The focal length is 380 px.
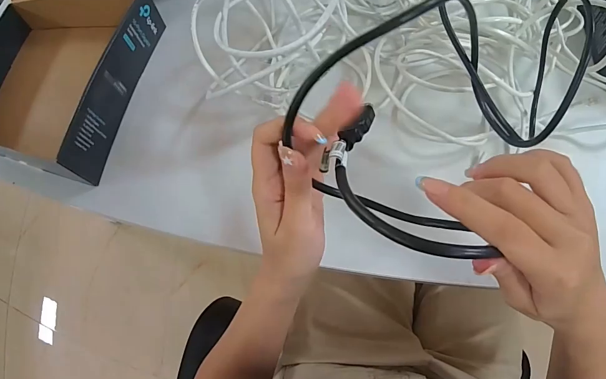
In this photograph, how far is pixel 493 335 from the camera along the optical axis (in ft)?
1.56

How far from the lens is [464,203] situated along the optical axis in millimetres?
158

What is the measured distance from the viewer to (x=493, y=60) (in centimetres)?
38.4

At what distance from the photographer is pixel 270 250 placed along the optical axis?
0.855 ft

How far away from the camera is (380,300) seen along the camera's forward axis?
20.25 inches

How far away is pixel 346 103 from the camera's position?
1.257ft

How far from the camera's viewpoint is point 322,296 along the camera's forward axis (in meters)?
0.54

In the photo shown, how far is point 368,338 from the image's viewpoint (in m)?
0.48

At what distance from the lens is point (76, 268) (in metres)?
1.27
